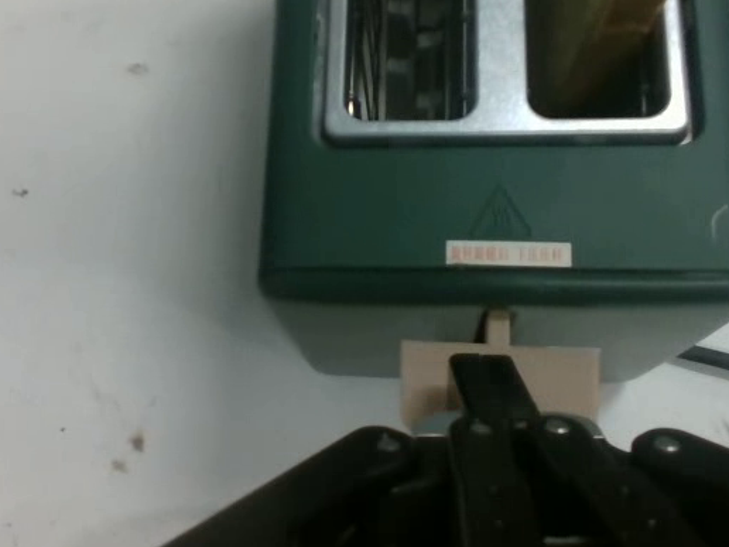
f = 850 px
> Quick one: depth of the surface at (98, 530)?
Somewhere near 359 mm.
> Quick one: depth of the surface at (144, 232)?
Somewhere near 390 mm.
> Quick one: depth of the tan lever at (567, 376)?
Somewhere near 219 mm.
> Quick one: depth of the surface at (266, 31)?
Somewhere near 410 mm.
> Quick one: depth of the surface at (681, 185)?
Somewhere near 210 mm.
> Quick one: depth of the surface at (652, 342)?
Somewhere near 258 mm.
